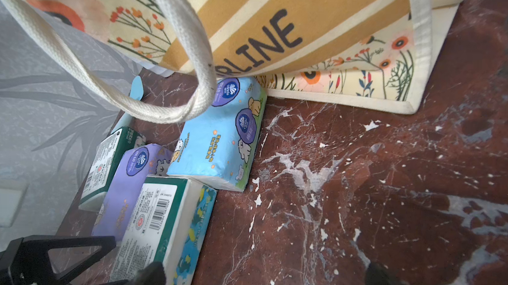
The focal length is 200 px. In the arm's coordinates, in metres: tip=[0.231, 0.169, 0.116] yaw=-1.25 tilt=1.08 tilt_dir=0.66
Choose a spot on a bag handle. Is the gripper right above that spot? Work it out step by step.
Bag handle: pixel (155, 115)
Going straight down, the gripper lands at: (330, 275)
Error right in the picture ≈ -0.099 m
Error up in the picture ≈ 0.112 m
Picture right, in the arm's axes = (cos(yaw), sin(yaw)) = (cos(-1.25), sin(-1.25)) = (0.315, -0.949)
Picture up, in the arm's axes = (-sin(yaw), cos(yaw)) = (0.949, 0.315)
Move = error right · picture right + error up · picture up = -0.099 · (0.315, -0.949) + 0.112 · (0.949, 0.315) = (0.075, 0.129) m
Goal = tip + move = (0.231, 0.169) + (0.075, 0.129) = (0.306, 0.298) m
Length of the move = √(0.075² + 0.129²) = 0.149 m
Lined up (within 0.02 m)? 0.149 ≥ 0.02, so no
